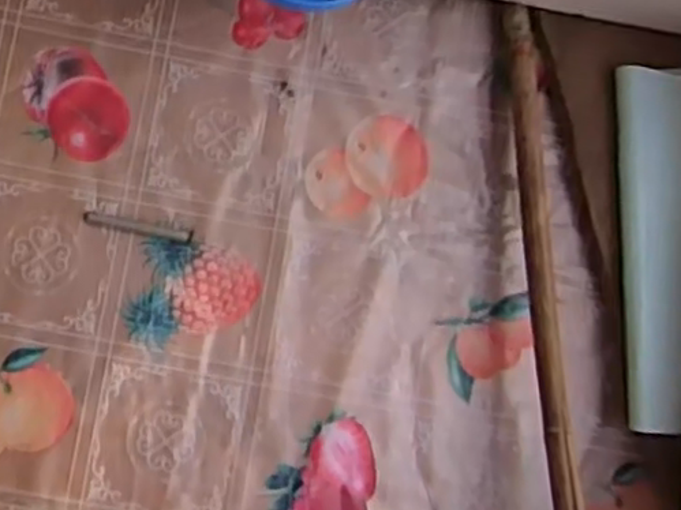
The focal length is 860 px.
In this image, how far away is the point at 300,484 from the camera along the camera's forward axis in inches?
27.09

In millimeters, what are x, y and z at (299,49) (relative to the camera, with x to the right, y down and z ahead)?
(-36, -170, 721)

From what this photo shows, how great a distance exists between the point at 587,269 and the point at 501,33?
0.681 feet

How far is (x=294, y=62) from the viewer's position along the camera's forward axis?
28.31 inches

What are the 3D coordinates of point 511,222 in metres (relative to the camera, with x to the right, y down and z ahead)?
(0.135, -0.027, 0.769)

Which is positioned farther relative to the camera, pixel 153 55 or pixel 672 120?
pixel 672 120

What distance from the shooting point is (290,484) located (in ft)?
2.248

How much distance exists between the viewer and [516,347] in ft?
2.452

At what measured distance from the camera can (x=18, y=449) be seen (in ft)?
2.049

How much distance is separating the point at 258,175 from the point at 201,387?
6.97 inches

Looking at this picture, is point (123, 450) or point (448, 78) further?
point (448, 78)

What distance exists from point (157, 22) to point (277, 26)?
0.100 metres

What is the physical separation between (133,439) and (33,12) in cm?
35.1

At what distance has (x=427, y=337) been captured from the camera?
0.727m

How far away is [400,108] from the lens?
2.449 ft

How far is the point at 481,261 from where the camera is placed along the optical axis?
2.487ft

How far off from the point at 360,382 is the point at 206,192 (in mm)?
194

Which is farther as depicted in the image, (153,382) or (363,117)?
(363,117)

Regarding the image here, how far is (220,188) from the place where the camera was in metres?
0.694

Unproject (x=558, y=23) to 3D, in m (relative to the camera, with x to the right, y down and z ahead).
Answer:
(0.171, -0.190, 0.761)

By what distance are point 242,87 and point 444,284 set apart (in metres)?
0.229
